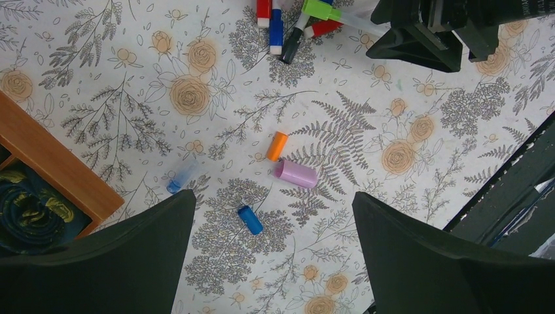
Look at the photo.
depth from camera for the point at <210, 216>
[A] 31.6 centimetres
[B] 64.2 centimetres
A
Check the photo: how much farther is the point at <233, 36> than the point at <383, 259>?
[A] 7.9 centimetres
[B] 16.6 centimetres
B
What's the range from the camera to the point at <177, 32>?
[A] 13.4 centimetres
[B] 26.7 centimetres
B
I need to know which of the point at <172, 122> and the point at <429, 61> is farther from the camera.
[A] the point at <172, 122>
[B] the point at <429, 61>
A
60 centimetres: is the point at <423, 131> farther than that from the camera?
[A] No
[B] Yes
A
